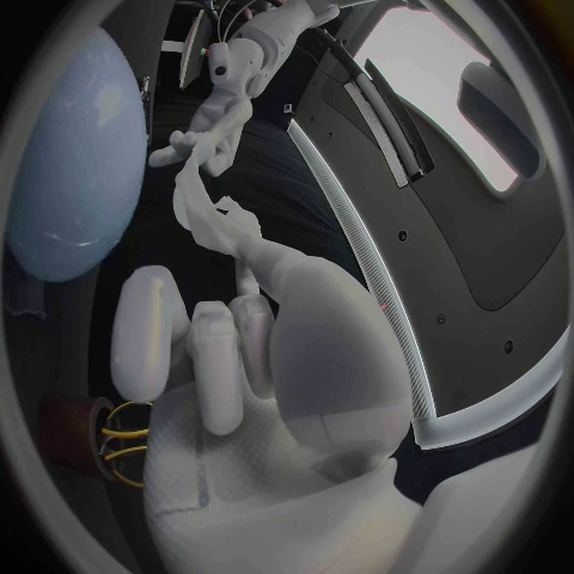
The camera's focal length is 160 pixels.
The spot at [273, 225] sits 42 inches from the camera.
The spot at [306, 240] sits 48 inches from the camera.
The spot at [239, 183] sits 42 inches from the camera.
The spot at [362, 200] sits 55 inches from the camera.
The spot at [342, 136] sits 60 inches from the camera.
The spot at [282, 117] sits 90 inches from the camera.
